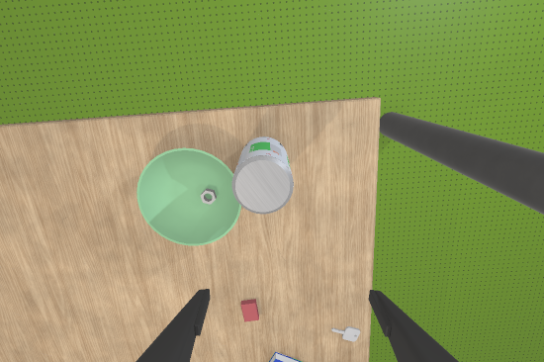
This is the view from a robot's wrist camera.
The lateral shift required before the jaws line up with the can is 1.6 centimeters to the left.
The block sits 40.7 centimeters from the gripper's fingertips.
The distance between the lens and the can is 33.8 centimeters.
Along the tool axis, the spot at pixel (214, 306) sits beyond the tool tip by 32.1 centimeters.
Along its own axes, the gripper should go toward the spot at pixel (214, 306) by 10.3 centimeters to the left and 26.5 centimeters down.
